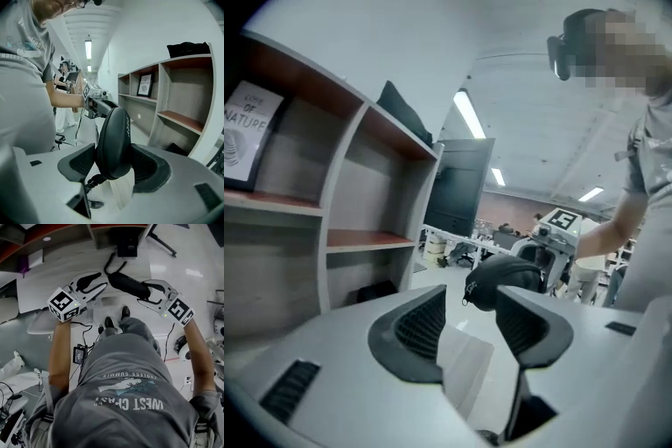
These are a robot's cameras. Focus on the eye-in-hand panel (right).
Question: Please give distance of pixel column 565, row 163 from pixel column 550, row 244. (Unit: meters)
Answer: 3.291

Question: Is pixel column 397, row 153 out past 0.3 m from the camera?
Answer: yes

Question: Check whether the distance from the camera to pixel column 452, row 286 is below 3.8 m.
Answer: yes

